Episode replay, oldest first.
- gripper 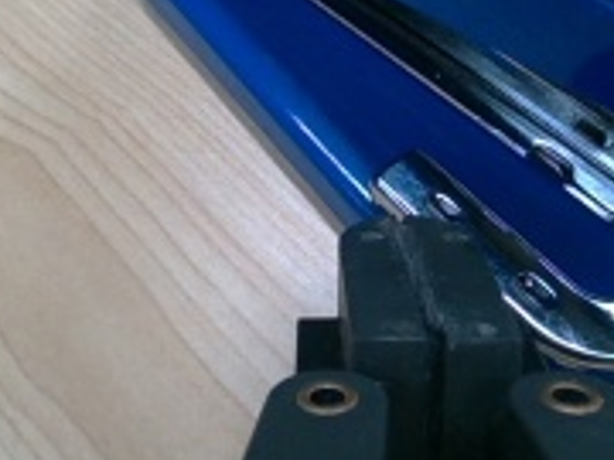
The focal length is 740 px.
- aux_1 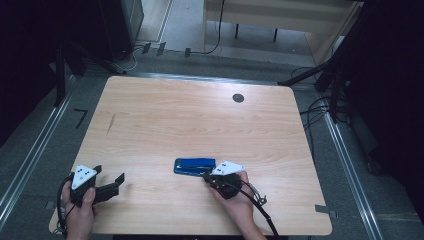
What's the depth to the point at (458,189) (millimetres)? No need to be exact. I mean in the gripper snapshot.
98 mm
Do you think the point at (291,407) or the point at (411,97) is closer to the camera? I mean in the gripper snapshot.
The point at (291,407)
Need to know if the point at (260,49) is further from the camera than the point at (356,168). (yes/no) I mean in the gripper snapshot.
Yes
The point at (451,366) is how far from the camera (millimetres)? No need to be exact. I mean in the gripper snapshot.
72 mm
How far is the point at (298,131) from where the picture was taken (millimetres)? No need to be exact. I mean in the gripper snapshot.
124 mm
